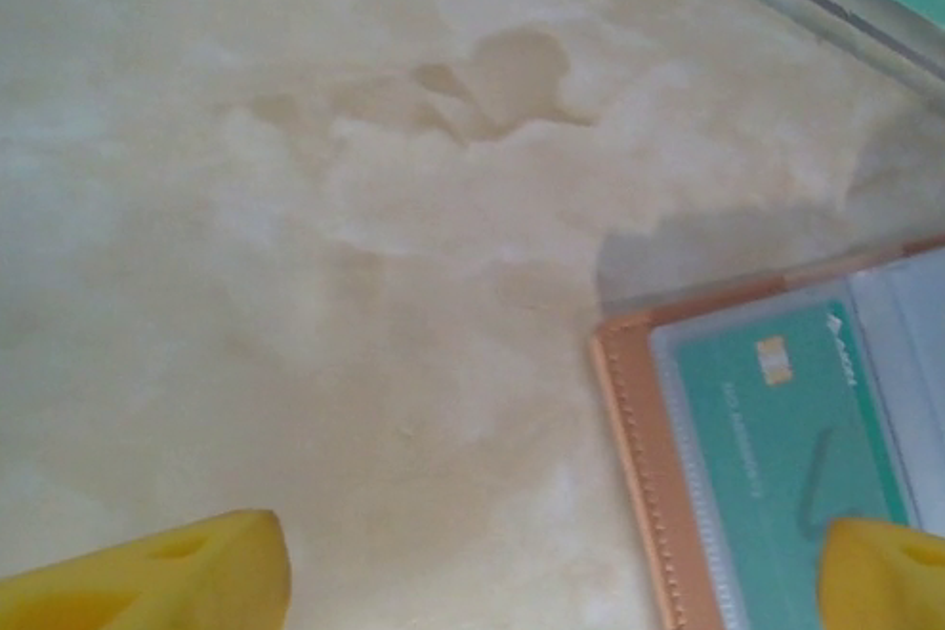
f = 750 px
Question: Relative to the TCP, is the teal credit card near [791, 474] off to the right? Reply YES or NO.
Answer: YES

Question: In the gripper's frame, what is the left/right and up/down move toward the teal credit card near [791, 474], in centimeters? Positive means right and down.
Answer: (5.7, 4.7)

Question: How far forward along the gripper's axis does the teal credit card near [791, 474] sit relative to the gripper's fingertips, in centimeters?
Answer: 7.0

